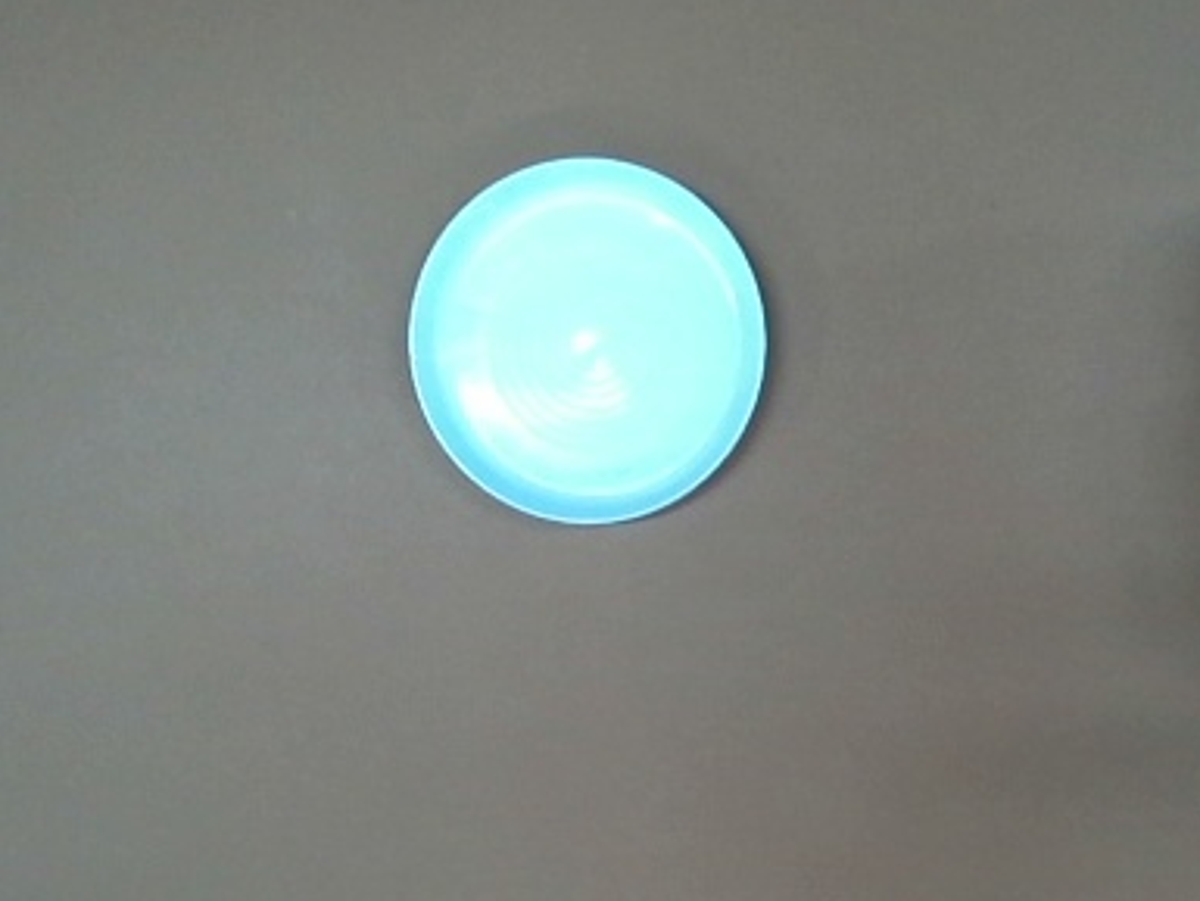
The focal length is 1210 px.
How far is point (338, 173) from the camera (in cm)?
63.4
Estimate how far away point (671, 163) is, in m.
0.628
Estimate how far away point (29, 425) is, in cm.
65.7
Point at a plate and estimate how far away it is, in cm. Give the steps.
Location: (590, 313)
Opposite edges: (587, 160), (587, 522)
Size in pixels = 522 − 160 = 362 px
Physical size ≈ 18.5 cm
Depth = focal length × physical size ÷ size in pixels = 1210 × 18.5 ÷ 362 = 61.8 cm
